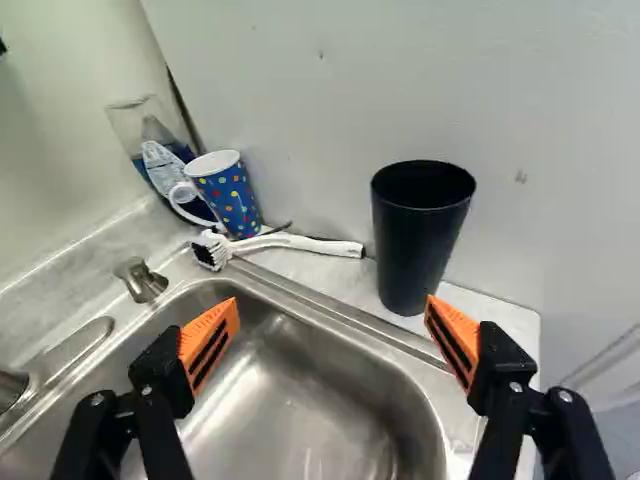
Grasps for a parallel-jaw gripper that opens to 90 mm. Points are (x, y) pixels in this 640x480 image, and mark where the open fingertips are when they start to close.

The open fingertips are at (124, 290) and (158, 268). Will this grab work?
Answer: Yes

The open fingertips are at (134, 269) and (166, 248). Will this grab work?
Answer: No

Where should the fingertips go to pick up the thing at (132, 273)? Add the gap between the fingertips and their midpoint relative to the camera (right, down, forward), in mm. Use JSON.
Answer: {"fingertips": [[116, 285], [164, 273]], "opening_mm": 76, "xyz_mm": [-297, 47, 372]}

